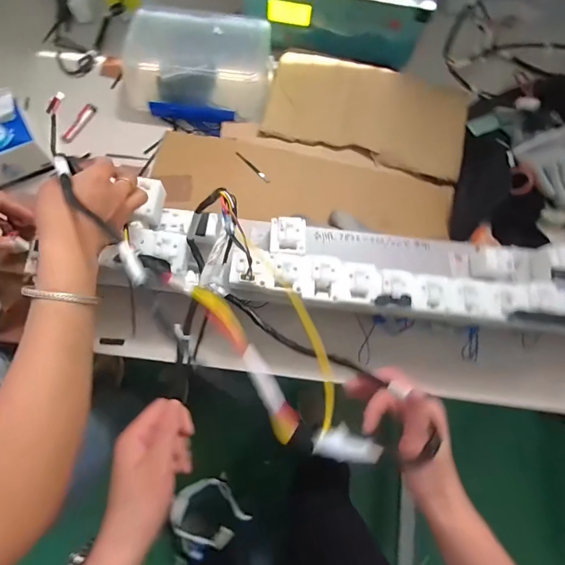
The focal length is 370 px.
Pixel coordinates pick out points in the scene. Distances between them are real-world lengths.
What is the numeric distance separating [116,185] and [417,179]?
1.542ft

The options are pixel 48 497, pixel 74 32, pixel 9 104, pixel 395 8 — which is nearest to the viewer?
pixel 48 497

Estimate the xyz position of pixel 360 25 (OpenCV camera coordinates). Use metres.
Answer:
(0.135, -0.450, 0.620)

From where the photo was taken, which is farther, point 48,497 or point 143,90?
point 143,90

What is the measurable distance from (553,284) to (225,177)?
1.584 ft

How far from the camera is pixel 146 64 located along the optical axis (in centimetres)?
59.2

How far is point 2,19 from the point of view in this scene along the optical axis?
0.646 metres

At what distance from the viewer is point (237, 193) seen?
0.596m

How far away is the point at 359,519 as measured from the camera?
67.8cm

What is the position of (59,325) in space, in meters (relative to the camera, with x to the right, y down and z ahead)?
(-0.184, 0.034, 0.301)

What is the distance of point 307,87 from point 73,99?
1.374 feet

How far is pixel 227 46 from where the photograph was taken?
0.608 meters

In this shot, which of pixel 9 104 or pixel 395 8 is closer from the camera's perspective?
pixel 9 104

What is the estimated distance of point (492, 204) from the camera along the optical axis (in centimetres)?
61.7

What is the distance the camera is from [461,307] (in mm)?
472

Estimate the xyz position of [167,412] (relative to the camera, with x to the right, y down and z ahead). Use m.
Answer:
(-0.106, 0.116, 0.347)

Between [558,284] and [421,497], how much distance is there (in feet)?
1.055

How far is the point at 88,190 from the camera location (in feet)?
1.120

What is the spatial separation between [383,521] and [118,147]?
0.778 metres

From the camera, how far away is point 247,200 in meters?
0.595

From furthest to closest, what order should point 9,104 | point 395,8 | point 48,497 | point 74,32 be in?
point 74,32
point 395,8
point 9,104
point 48,497

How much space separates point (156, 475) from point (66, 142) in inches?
21.52

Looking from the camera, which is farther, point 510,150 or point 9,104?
point 510,150
